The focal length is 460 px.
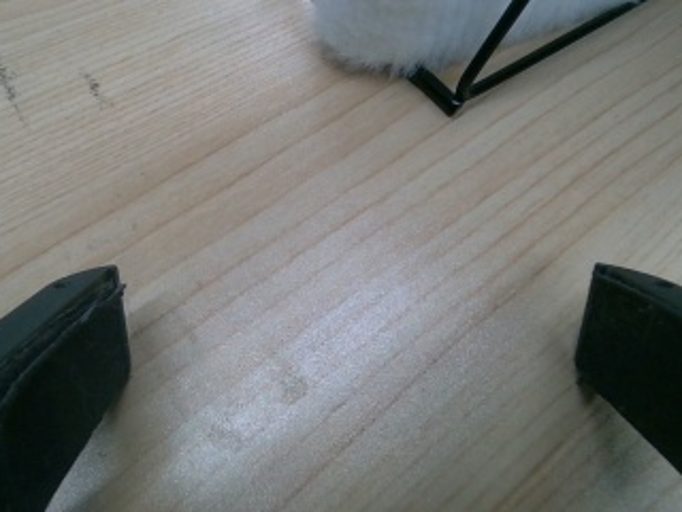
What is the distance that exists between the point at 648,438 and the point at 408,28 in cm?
10.7

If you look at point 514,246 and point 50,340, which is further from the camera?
point 514,246

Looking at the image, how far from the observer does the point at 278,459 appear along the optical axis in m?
0.09

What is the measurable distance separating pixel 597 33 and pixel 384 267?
108 millimetres

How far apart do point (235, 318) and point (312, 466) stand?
3.5cm

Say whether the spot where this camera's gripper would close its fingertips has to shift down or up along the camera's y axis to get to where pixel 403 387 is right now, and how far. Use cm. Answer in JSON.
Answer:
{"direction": "down", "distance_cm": 2.0}

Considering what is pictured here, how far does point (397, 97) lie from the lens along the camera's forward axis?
0.13m

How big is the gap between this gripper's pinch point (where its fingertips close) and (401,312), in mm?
16

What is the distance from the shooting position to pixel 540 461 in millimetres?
95

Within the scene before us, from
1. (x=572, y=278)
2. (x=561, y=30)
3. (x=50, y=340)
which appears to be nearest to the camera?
(x=50, y=340)

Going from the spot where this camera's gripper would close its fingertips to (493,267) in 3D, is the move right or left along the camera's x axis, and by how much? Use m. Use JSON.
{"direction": "right", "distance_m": 0.036}

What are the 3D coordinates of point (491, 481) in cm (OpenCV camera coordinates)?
(2.9, 4.4, 9.2)

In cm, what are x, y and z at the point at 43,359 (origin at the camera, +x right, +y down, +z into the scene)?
(-4.0, 1.4, 5.9)

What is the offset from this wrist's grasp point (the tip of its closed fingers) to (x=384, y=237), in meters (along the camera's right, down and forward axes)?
(0.010, -0.012, 0.000)

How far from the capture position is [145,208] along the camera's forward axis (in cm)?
11.4

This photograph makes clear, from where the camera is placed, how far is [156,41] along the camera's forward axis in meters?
0.14

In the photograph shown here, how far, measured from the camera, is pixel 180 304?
10.4 centimetres

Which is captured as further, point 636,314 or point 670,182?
point 670,182

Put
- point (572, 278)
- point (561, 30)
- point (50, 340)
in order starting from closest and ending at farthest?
point (50, 340), point (572, 278), point (561, 30)

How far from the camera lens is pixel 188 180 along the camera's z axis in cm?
11.8

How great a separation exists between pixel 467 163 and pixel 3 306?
4.72 inches

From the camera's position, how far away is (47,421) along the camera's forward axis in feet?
0.20

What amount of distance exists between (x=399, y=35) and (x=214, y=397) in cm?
10.4

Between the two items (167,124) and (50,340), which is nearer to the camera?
(50,340)

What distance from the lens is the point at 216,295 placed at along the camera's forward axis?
0.345ft

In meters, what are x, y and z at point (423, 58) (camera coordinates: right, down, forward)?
(0.023, -0.056, 0.132)
